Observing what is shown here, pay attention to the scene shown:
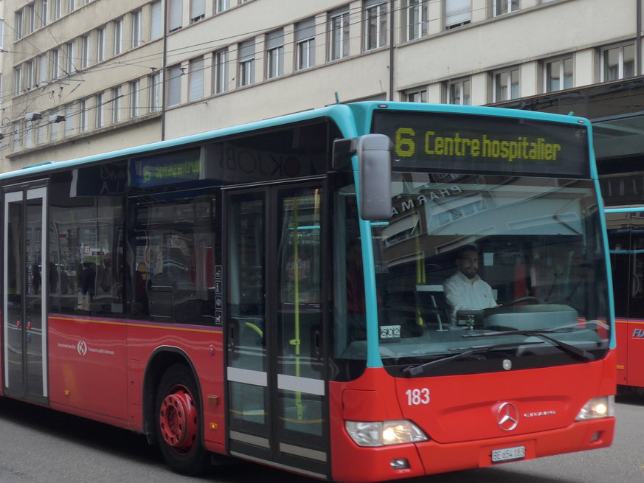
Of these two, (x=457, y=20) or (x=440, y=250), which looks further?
(x=457, y=20)

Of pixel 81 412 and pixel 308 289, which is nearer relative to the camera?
pixel 308 289

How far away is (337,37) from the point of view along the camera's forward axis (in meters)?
31.3

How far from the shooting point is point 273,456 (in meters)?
7.57

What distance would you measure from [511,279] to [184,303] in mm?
2747

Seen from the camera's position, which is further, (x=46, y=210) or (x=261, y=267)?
(x=46, y=210)

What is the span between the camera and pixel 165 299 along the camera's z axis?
29.5 feet

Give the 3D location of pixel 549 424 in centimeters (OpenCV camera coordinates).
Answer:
(157, 127, 756)

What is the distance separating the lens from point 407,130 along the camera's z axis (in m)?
7.18

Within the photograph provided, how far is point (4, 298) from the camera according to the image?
1198 centimetres

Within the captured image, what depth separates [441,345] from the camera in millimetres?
7034

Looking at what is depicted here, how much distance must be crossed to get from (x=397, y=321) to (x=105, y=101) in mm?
40552

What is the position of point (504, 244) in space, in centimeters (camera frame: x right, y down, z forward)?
(123, 2, 736)

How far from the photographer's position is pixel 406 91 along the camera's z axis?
2894 cm

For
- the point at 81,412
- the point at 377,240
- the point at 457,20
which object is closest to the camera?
the point at 377,240

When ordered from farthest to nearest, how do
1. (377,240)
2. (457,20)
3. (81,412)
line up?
(457,20) > (81,412) > (377,240)

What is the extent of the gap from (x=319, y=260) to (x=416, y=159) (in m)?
0.93

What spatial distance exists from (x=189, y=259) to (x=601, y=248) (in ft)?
10.4

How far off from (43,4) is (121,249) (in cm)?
4724

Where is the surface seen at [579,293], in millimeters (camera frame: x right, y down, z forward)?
(1827, 371, 7738)

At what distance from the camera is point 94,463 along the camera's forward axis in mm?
9350

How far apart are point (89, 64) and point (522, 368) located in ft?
140

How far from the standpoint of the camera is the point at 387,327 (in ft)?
22.5
